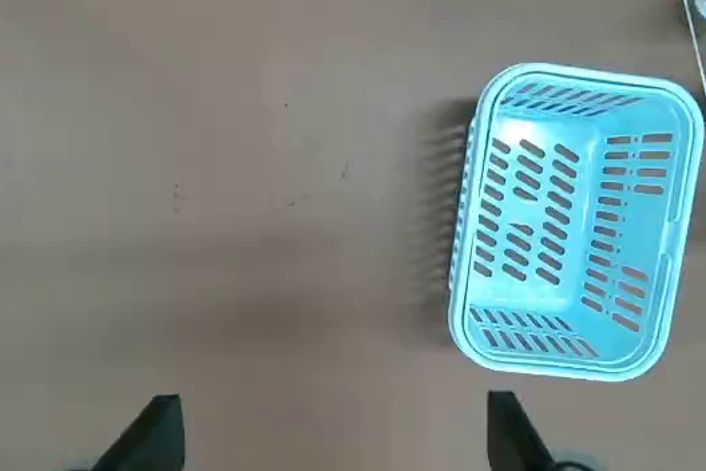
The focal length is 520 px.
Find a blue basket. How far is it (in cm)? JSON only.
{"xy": [582, 165], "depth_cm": 59.6}
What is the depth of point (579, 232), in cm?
60.1
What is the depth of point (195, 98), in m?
0.58
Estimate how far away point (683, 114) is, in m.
0.45
